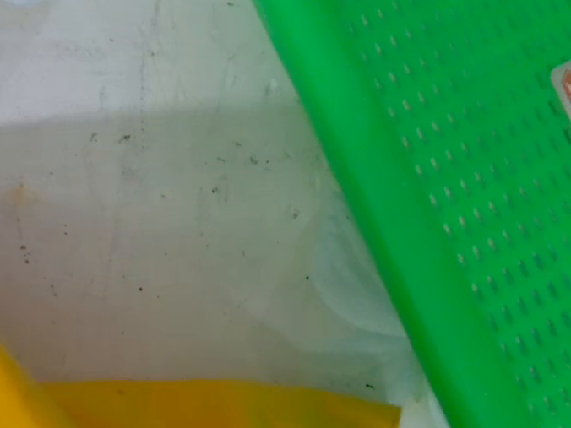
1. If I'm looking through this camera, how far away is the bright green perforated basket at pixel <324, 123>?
120 mm
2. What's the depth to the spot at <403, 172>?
118 mm
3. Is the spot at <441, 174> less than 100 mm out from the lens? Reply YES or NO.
NO
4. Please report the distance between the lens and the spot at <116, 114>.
218 mm
